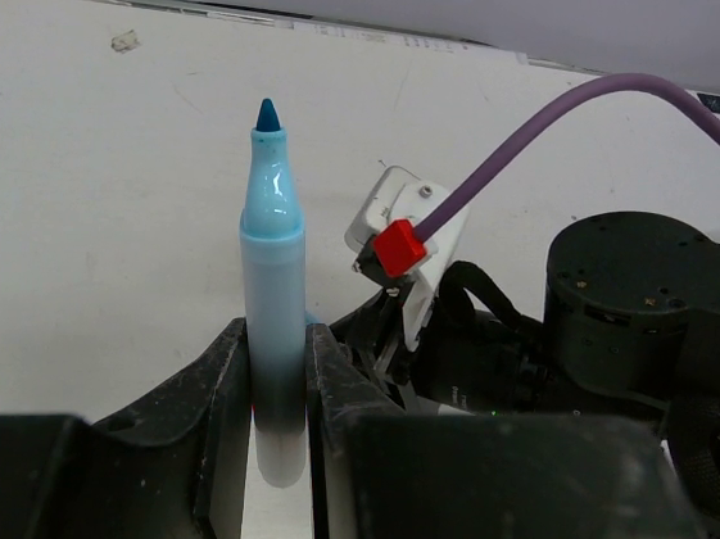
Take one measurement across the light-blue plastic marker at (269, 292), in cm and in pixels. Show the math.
True size ~ 1.4 cm
Edge pixels: (244, 294), (304, 291)
Size in pixels = sqrt((304 - 244)**2 + (294 - 291)**2) = 60 px
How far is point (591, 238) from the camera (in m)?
0.197
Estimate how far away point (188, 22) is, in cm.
50.1
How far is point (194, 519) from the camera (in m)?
0.061
